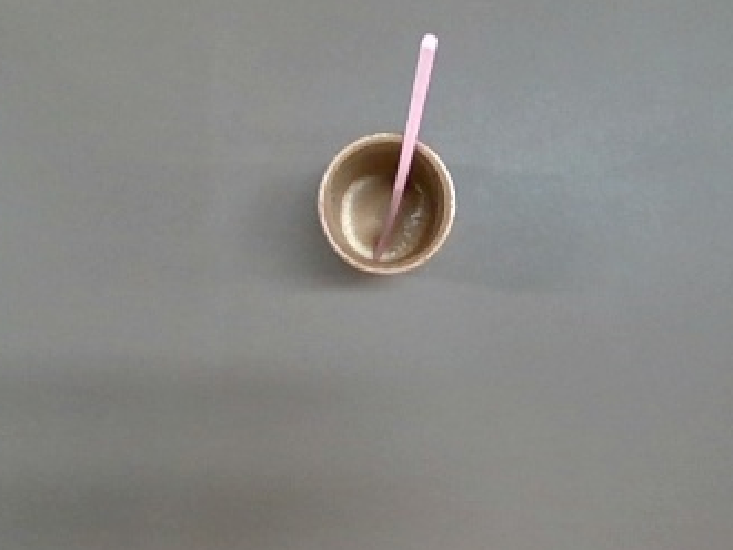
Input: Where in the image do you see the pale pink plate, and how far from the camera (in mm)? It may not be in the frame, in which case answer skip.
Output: skip
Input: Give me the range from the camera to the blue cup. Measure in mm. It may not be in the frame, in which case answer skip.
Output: skip
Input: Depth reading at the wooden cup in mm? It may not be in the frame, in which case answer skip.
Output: That's 600 millimeters.
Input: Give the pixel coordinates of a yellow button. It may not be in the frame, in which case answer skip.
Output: skip
